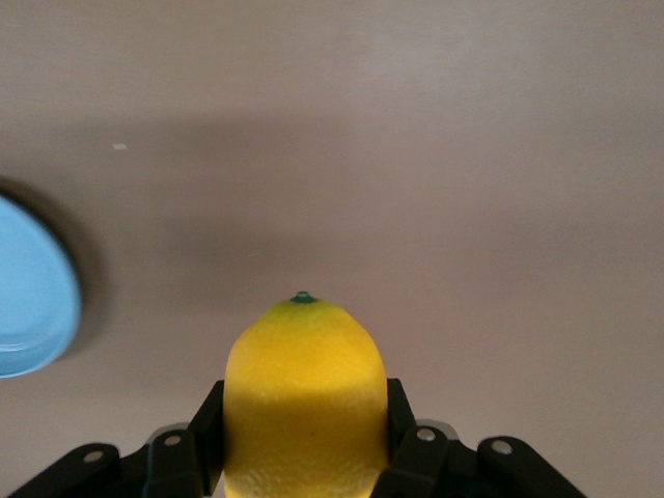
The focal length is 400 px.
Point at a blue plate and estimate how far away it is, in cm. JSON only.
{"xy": [39, 291], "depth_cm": 37.0}
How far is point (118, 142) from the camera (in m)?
0.332
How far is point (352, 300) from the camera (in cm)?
38.9
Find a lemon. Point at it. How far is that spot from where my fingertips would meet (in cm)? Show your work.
Where the fingertips would meet: at (308, 396), depth ≈ 16.4 cm
Lemon: at (305, 386), depth ≈ 12.4 cm
Ahead = object depth − fingertip depth = 12.4 − 16.4 = -4.0 cm
Right of the fingertips ≈ 0.2 cm
Down from the fingertips ≈ -1.8 cm
Distance = √(ahead² + right² + down²) = √((-4.0)² + 0.2² + (-1.8)²) = 4.4 cm
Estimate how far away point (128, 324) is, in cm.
39.7
